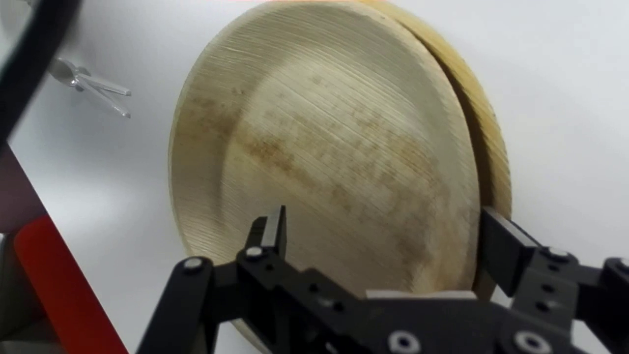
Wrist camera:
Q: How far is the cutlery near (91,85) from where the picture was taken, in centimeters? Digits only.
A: 43.9
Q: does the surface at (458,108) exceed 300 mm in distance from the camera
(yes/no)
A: No
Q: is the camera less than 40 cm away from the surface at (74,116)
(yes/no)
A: No
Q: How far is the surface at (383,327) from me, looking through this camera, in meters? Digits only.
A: 0.075
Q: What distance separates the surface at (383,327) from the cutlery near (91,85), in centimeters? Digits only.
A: 49.6
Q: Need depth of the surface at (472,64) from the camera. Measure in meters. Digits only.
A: 0.199
